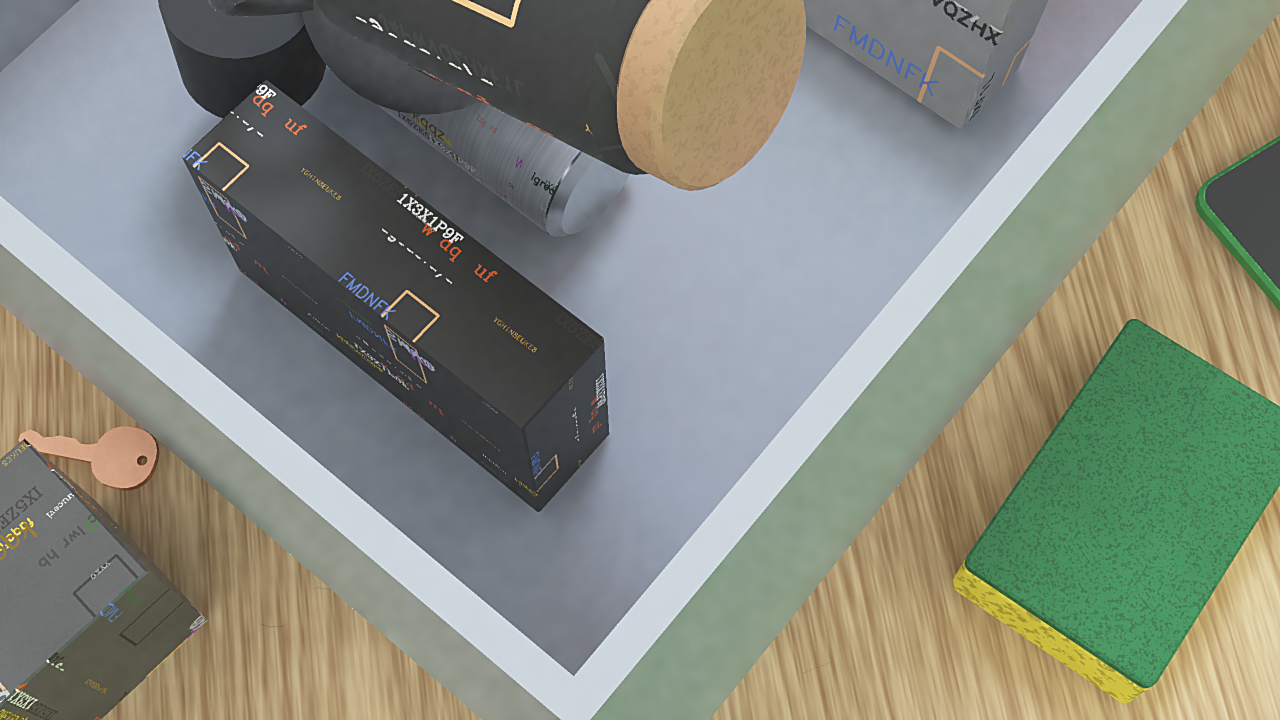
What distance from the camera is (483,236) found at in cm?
64.7

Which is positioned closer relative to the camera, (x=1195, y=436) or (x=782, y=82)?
(x=782, y=82)

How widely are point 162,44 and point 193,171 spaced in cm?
14.1

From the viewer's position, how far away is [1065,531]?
0.565 meters

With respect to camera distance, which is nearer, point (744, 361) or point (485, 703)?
point (485, 703)

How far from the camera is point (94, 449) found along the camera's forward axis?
619mm

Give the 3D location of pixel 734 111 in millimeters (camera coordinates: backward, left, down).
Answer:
(-428, -24, -64)

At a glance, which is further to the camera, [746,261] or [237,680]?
[746,261]

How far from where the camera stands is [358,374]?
62.7 centimetres

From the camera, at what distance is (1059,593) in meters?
0.557

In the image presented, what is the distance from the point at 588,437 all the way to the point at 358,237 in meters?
0.111

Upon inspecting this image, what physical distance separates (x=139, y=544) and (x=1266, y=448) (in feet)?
1.330

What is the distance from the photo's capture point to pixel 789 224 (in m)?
0.646

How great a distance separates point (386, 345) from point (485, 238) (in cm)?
9.5

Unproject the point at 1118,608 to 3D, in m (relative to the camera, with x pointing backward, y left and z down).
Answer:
(-0.555, -0.161, 0.084)

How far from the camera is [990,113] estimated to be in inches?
26.06

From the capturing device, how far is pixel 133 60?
681 millimetres
